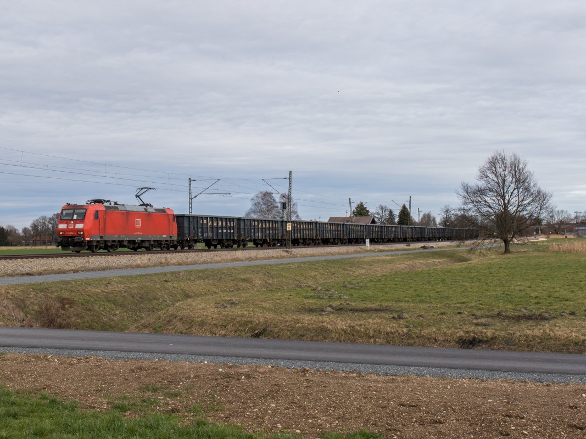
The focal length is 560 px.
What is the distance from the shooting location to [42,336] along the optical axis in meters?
13.0

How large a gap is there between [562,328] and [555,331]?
47cm

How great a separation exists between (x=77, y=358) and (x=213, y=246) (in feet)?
162

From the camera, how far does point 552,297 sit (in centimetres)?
1865

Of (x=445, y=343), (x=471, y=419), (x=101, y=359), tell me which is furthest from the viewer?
(x=445, y=343)

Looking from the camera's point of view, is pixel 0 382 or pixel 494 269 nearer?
pixel 0 382

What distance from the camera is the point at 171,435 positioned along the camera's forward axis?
5.91 m

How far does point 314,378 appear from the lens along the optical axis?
855 centimetres

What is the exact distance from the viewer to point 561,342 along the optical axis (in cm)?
1182

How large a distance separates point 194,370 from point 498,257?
4825 centimetres

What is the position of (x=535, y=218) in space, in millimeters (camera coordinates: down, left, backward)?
(-82, -26164, -60522)

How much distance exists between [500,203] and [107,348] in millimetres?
56157

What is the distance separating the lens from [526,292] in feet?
66.9

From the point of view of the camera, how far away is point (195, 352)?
11.3 m

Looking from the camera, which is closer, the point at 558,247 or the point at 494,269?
the point at 494,269

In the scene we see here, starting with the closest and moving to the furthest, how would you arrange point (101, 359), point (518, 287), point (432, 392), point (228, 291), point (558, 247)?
point (432, 392) → point (101, 359) → point (518, 287) → point (228, 291) → point (558, 247)

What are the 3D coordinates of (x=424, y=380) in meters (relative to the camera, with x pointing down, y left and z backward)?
(2.47, -2.02, -8.56)

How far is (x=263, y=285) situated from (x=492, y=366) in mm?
21018

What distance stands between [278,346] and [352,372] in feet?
9.96

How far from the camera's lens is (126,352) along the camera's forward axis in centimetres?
1114

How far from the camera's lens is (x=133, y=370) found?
9.13m

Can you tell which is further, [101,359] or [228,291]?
[228,291]

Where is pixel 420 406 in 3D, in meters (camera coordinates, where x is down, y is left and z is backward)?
(2.31, -1.58, -6.89)
